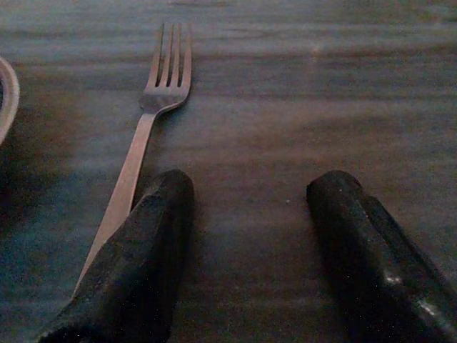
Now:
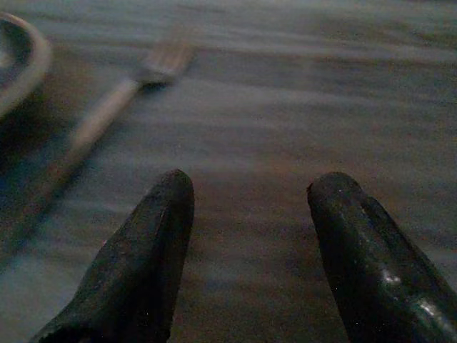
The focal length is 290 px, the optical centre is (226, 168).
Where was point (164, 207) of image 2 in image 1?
on the gripper
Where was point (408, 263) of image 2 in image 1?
on the gripper
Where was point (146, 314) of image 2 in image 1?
on the gripper
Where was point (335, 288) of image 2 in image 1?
on the gripper
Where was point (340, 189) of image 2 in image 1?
on the gripper
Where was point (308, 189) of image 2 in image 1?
on the gripper
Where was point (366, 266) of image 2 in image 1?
on the gripper
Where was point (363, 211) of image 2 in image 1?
on the gripper
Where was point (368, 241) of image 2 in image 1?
on the gripper
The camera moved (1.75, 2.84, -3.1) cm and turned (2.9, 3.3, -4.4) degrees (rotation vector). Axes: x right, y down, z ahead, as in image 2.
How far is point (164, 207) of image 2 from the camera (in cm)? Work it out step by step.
Match in image 1: it moves with the camera, so can't triangulate
Estimated depth ≈ 7.3 cm
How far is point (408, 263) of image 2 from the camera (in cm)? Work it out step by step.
Match in image 1: it moves with the camera, so can't triangulate
Estimated depth ≈ 5.7 cm
